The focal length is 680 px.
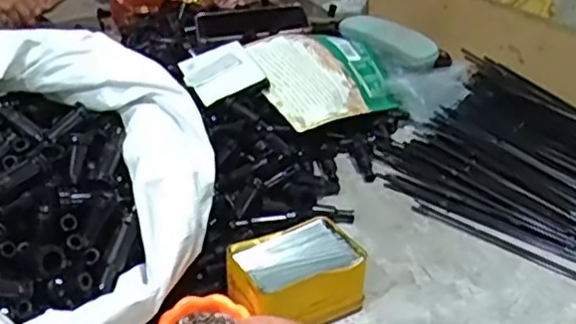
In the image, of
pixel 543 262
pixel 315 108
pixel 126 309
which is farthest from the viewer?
pixel 315 108

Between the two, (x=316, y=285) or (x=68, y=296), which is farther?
(x=316, y=285)

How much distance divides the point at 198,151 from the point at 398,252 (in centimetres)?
24.1

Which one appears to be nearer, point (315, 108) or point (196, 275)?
point (196, 275)

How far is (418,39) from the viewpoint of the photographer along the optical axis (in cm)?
104.0

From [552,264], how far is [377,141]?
29.5 centimetres

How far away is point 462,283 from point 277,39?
0.456 meters

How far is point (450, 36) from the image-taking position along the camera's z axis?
115.5 centimetres

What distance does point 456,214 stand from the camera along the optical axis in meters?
0.787

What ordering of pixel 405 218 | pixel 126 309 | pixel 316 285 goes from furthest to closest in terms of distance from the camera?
pixel 405 218 → pixel 316 285 → pixel 126 309

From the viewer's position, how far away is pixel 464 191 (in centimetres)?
80.1

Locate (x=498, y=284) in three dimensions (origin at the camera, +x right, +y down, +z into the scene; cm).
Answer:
(20.9, 12.2, 67.9)

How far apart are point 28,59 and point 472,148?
0.523 m

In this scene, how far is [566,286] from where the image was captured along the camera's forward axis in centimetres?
67.2

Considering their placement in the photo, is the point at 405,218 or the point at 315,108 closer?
the point at 405,218

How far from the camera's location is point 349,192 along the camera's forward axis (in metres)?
0.833

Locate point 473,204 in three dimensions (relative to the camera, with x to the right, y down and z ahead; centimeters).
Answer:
(21.2, 4.9, 78.6)

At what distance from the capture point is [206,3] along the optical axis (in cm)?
117.8

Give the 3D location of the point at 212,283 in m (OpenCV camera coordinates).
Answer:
(-0.071, 0.114, 0.639)

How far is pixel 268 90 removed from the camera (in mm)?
881

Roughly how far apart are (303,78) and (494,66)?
31.0 centimetres

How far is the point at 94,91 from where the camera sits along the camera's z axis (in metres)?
0.661

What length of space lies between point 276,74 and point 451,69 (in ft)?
1.047
